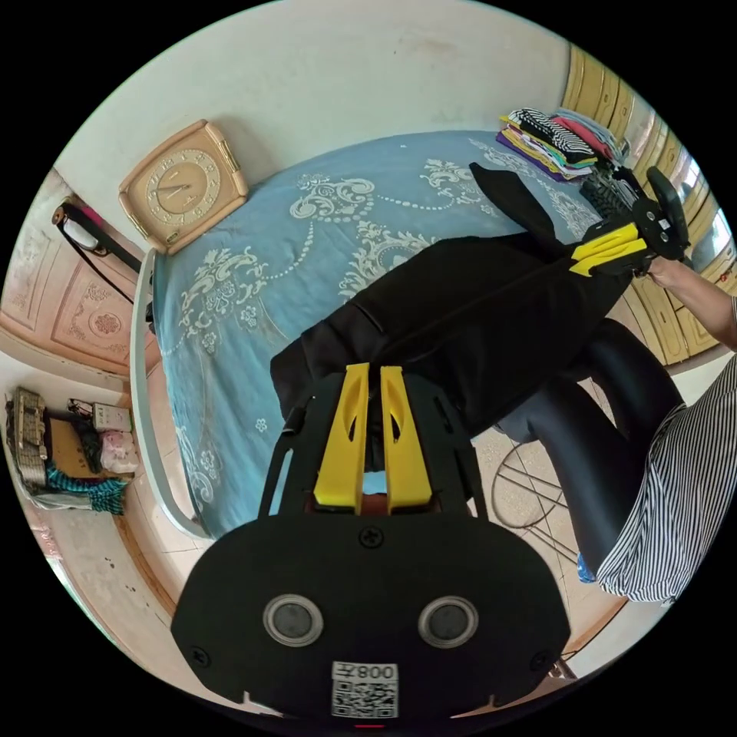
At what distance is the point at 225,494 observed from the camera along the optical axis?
11.71 inches

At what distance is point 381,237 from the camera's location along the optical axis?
15.35 inches

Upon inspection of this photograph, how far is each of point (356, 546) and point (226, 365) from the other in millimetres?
416

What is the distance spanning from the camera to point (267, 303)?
1.236 feet

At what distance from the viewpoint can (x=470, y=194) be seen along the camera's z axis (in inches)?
16.12

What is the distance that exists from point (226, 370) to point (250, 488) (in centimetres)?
21.7

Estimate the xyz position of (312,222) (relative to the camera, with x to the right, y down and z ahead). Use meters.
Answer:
(-0.137, -0.352, 0.417)

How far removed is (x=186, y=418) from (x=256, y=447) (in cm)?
18.9

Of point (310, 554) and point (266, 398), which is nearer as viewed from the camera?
point (310, 554)

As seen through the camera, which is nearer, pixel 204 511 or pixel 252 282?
pixel 204 511

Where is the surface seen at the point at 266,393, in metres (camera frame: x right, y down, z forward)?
(-0.176, 0.031, 0.335)

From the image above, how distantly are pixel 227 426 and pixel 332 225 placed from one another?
1.515ft

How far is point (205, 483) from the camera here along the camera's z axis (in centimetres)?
30.2

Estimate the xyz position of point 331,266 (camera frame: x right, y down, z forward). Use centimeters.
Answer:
(-7.8, -20.9, 38.4)

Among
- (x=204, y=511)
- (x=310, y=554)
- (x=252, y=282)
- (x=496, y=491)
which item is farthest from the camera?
(x=496, y=491)

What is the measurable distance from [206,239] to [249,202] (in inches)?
6.68

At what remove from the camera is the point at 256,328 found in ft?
1.203

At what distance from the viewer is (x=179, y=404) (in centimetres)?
34.3

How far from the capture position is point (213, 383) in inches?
13.68

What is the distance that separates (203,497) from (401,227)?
67.1cm

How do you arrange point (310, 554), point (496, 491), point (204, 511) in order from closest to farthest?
point (310, 554) < point (204, 511) < point (496, 491)

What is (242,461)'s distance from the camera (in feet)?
1.019

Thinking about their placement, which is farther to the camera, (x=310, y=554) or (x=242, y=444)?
(x=242, y=444)
